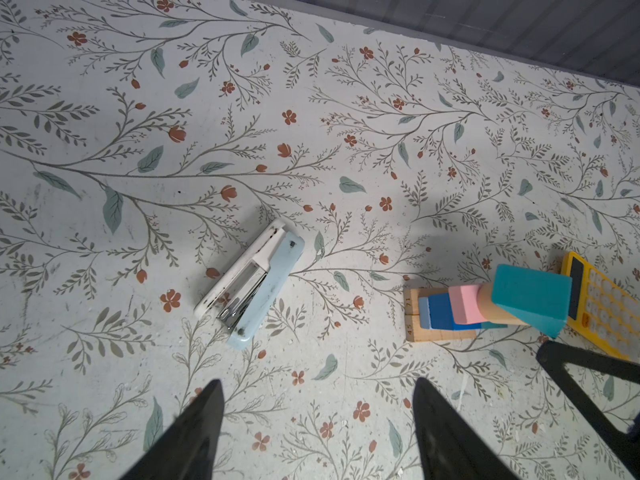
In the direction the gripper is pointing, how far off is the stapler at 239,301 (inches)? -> 4.6 in.
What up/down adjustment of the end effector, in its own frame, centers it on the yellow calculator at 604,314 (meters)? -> Down by 0.140 m.
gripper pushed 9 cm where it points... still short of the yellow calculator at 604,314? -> Yes.
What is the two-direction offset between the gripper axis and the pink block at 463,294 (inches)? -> Right by 4.8 in / down by 1.9 in.
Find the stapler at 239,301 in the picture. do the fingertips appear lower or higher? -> Lower.
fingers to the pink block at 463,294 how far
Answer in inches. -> 6.9 in.
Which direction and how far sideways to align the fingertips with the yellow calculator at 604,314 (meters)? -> Right by 0.362 m.
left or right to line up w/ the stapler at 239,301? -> Left.
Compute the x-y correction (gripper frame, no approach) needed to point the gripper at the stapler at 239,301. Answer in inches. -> Left by 2.5 in / down by 2.1 in.
